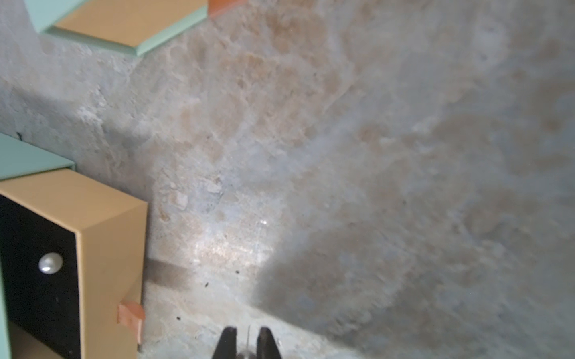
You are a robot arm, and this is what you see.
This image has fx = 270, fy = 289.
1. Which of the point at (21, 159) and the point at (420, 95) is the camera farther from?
point at (21, 159)
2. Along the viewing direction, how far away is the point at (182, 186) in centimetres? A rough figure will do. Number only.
10
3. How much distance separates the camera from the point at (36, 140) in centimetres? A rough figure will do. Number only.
12
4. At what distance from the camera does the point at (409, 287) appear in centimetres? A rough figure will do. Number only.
9
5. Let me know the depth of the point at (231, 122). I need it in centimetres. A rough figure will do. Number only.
9
